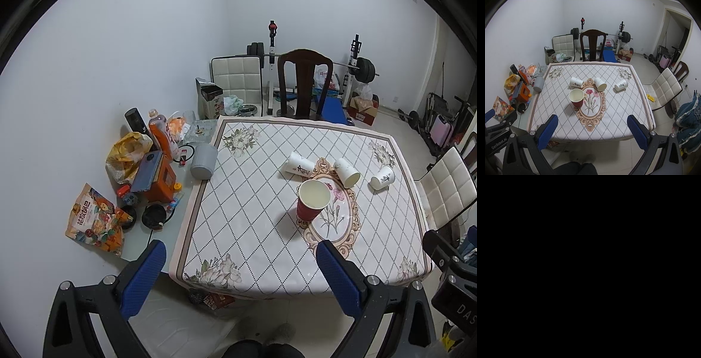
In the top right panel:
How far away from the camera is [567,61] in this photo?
132.4 cm

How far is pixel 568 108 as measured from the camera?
0.529 meters

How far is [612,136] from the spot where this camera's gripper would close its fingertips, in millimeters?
399

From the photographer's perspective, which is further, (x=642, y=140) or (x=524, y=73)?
(x=524, y=73)

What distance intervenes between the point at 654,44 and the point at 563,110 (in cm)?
340.8

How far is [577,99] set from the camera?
1.586ft

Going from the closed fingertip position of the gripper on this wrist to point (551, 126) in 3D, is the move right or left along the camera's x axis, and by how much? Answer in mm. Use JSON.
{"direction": "left", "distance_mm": 55}

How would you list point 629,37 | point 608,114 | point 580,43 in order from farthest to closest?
point 629,37
point 580,43
point 608,114

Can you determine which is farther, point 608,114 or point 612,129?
point 608,114

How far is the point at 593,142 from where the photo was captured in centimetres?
43.5

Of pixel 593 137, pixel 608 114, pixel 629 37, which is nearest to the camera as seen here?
pixel 593 137

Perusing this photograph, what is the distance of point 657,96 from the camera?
3.100 feet

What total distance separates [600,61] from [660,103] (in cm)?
124.9

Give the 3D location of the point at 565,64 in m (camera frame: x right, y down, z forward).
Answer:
(-0.276, -0.272, 0.793)

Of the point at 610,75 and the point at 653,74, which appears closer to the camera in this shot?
the point at 610,75

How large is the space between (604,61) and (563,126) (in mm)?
1572

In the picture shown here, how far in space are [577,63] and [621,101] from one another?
556 mm

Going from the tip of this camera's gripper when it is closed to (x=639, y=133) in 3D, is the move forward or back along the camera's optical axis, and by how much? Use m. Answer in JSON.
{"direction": "back", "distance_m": 0.053}

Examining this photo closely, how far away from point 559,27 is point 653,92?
2.227m

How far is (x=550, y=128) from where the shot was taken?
0.296 ft

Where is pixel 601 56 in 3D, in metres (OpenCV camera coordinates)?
(0.171, -0.647, 1.411)

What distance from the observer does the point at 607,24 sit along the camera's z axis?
66.80 inches

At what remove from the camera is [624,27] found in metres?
1.732

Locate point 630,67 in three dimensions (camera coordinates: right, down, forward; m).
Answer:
(0.417, -0.256, 0.812)

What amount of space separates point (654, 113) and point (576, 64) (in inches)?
59.59

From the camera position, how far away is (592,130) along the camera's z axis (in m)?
0.452

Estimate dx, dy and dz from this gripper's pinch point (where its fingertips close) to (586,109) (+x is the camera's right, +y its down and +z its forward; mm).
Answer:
(-38, 83, 399)
